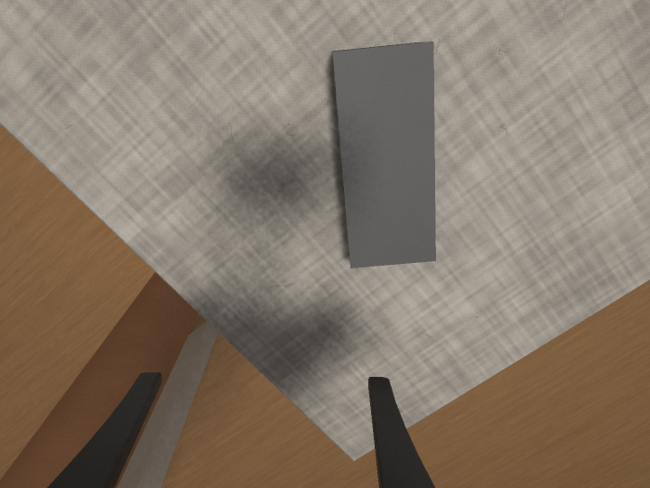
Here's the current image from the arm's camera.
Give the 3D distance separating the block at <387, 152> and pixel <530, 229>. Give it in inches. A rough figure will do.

4 inches

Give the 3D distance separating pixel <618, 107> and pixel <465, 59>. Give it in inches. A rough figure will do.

3 inches

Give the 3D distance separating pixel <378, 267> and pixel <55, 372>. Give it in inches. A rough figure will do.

58 inches

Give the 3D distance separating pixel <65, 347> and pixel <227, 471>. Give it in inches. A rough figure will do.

25 inches

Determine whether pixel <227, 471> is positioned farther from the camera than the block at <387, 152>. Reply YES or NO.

YES

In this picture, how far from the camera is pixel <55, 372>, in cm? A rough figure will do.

146 centimetres

